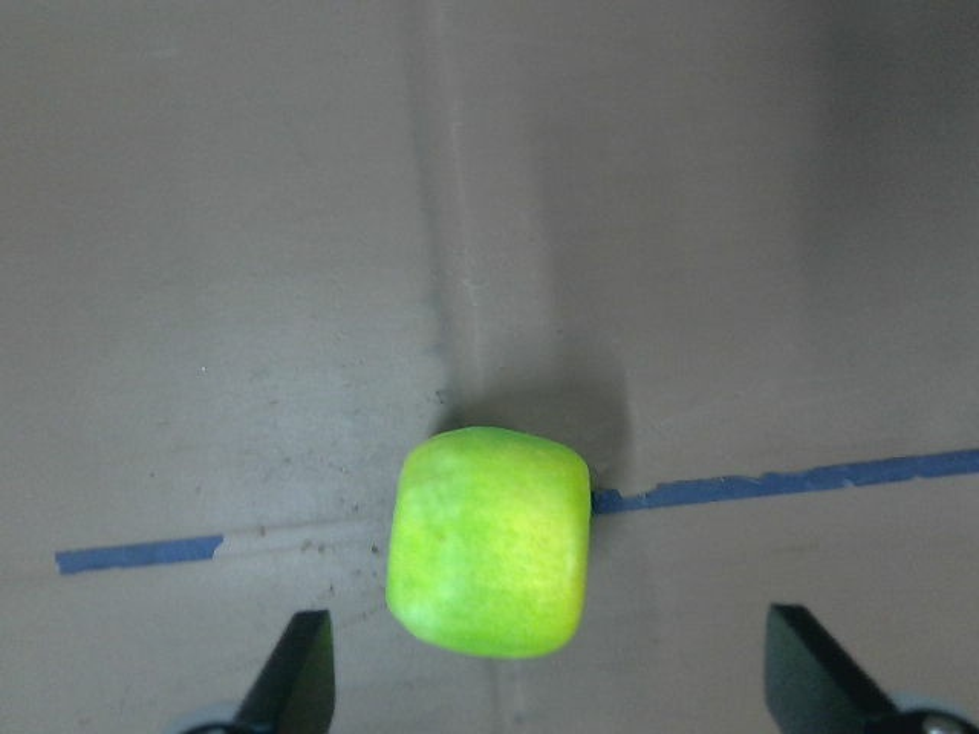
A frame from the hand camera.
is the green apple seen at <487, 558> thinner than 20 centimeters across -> Yes
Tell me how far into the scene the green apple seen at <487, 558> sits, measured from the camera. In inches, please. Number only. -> 8.9
